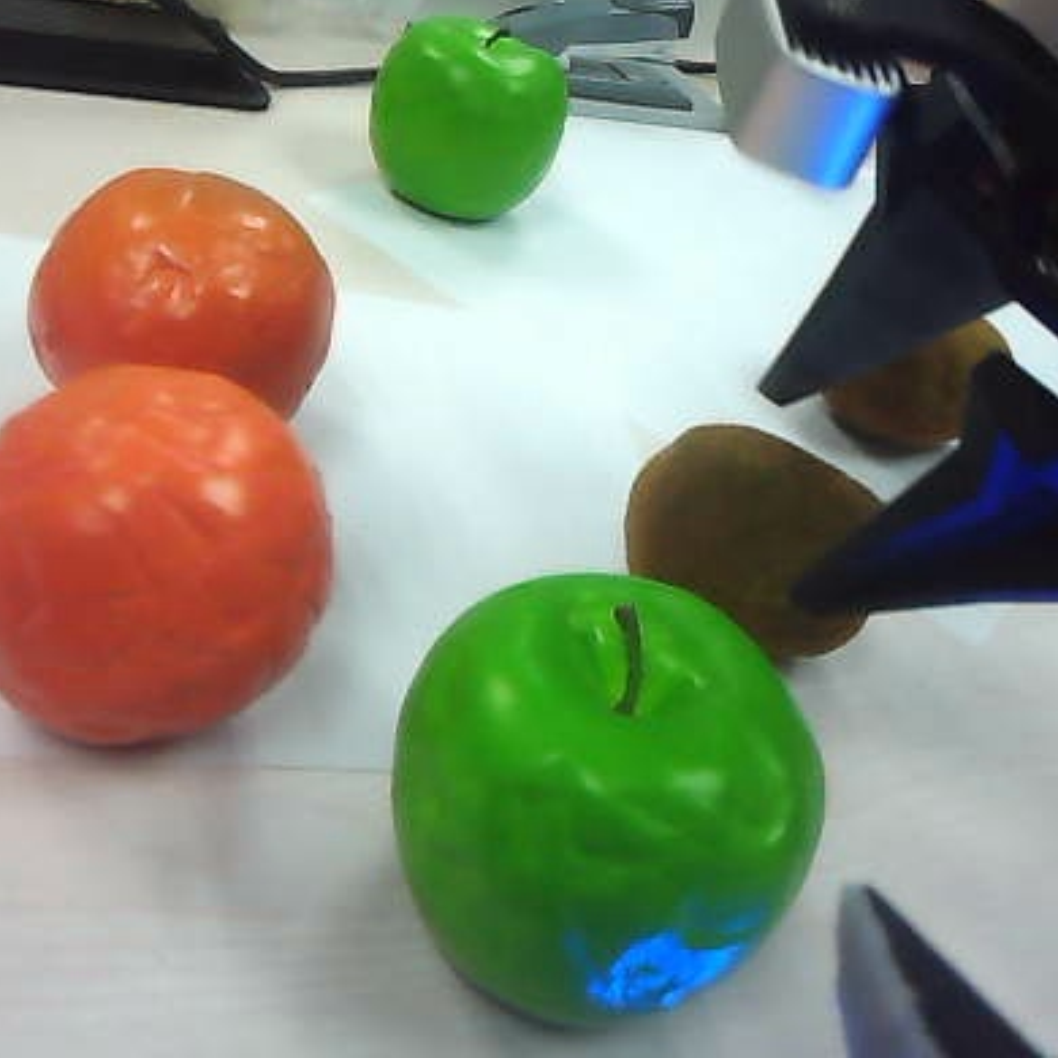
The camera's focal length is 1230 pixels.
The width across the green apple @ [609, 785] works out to 0.078 m.
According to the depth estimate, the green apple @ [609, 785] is 0.204 m from the camera.
